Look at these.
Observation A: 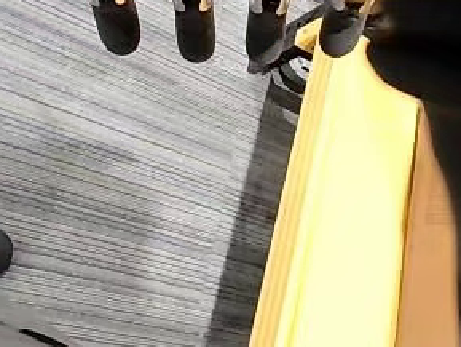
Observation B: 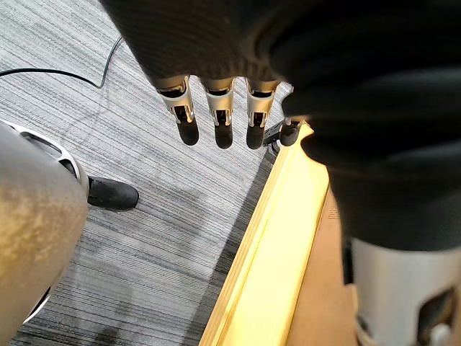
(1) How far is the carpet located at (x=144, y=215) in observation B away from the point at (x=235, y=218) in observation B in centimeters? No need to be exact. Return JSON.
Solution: {"answer_cm": 25}
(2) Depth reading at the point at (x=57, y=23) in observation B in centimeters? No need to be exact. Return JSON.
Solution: {"answer_cm": 50}
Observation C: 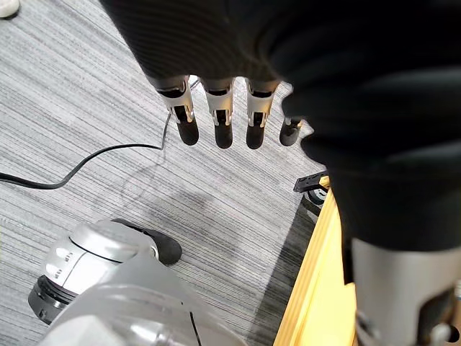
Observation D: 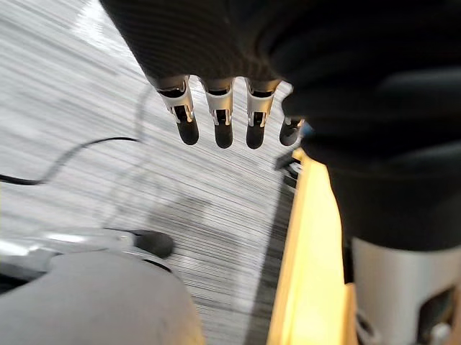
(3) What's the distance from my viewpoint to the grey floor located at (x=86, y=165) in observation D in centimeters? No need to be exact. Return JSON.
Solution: {"answer_cm": 52}
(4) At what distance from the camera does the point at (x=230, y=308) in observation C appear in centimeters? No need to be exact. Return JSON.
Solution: {"answer_cm": 59}
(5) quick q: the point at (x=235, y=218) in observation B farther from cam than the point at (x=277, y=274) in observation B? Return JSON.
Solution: {"answer": true}
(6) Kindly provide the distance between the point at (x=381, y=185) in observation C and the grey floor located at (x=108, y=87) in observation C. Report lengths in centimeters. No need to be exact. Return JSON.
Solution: {"answer_cm": 66}
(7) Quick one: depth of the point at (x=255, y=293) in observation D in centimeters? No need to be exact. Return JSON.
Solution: {"answer_cm": 63}
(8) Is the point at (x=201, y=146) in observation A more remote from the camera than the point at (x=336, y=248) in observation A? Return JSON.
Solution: {"answer": true}
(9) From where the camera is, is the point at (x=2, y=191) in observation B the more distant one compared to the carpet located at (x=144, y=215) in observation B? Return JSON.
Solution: {"answer": false}
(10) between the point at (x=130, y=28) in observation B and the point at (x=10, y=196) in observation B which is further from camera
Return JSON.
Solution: {"answer": "point at (x=10, y=196) in observation B"}
